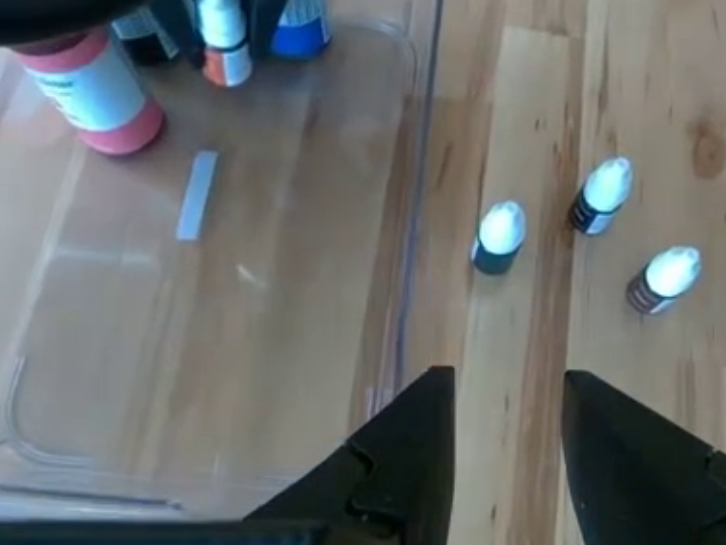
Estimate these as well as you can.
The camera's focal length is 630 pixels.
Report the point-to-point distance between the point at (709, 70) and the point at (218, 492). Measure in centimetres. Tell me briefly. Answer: The point at (218, 492) lies at a distance from the point at (709, 70) of about 31.2 cm.
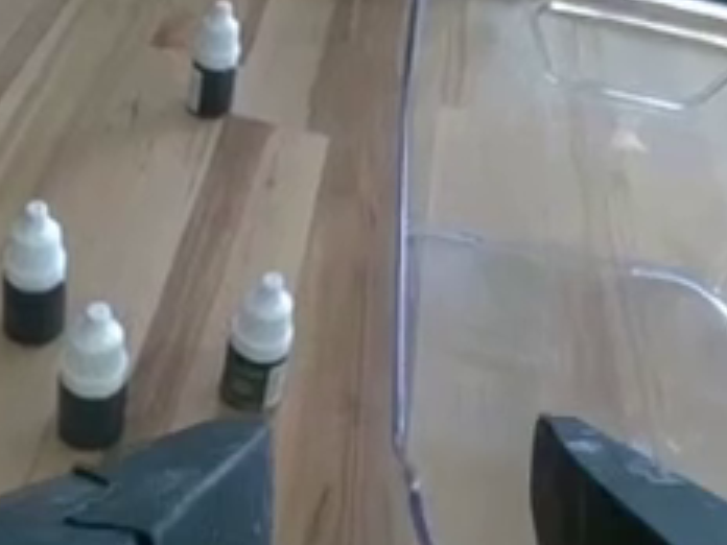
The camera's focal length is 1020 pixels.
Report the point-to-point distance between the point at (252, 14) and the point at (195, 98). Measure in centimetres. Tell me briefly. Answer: The point at (195, 98) lies at a distance from the point at (252, 14) of about 9.6 cm.
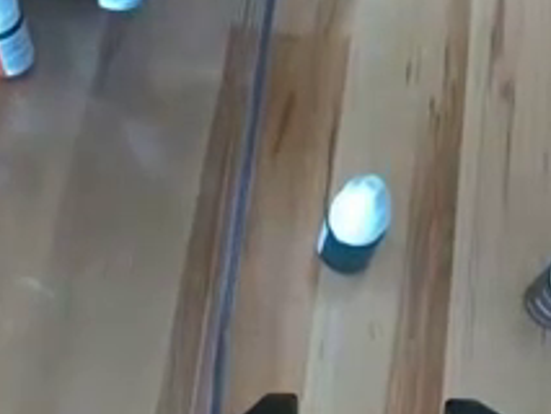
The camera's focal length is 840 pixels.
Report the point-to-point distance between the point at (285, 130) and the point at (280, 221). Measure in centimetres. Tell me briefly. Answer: The point at (280, 221) lies at a distance from the point at (285, 130) of about 3.5 cm.
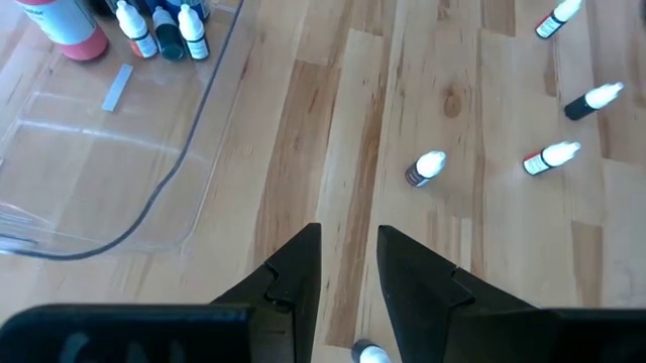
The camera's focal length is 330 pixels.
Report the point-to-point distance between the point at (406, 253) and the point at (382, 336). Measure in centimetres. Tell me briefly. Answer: The point at (382, 336) lies at a distance from the point at (406, 253) of about 18.3 cm.
